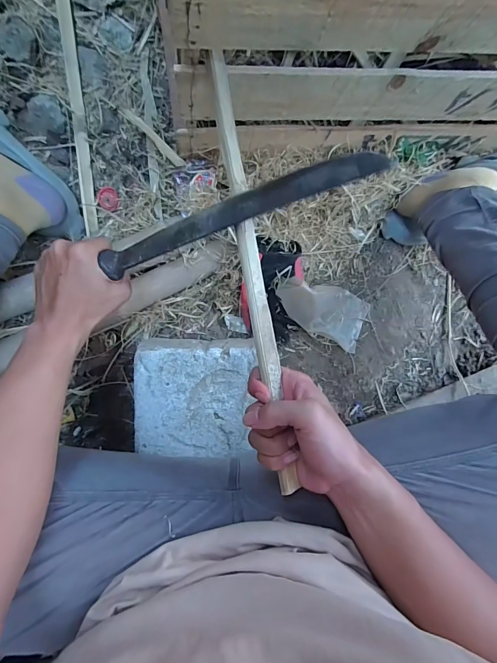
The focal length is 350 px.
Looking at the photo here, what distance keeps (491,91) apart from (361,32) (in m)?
0.23

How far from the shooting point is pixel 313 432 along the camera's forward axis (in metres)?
0.27

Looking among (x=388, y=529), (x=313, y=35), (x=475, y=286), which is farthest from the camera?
(x=475, y=286)

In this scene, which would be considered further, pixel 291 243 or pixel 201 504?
pixel 291 243

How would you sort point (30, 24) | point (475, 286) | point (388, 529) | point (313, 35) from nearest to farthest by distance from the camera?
point (388, 529) → point (313, 35) → point (475, 286) → point (30, 24)

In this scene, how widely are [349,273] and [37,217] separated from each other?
488mm

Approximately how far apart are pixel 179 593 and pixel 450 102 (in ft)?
1.99

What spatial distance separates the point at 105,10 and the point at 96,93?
120mm

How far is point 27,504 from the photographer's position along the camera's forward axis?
10.73 inches

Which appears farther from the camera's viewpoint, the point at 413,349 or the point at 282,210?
the point at 413,349

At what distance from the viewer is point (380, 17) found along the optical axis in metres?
0.30

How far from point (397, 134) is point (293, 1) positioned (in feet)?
1.01

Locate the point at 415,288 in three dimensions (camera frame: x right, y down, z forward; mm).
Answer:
(302, -78, 636)

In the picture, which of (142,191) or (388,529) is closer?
(388,529)

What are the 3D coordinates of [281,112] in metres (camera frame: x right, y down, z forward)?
(0.042, -0.275, 0.442)

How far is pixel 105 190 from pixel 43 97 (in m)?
0.15

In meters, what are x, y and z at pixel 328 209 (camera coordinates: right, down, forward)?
(0.126, -0.193, 0.554)

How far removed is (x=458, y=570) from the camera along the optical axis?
11.03 inches

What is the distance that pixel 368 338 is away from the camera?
619 millimetres

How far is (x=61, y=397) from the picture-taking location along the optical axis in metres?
0.33

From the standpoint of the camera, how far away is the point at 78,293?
357 millimetres

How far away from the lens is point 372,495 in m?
0.28

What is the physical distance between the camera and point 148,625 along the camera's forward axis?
0.26 meters
